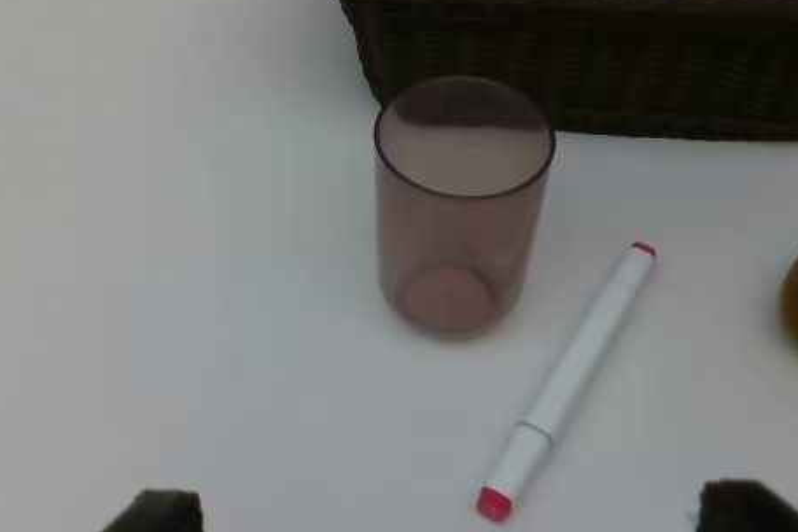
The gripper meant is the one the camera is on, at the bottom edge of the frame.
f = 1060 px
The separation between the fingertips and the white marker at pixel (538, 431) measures 13 inches.
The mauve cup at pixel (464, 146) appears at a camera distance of 17 inches.
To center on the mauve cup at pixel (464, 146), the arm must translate right.
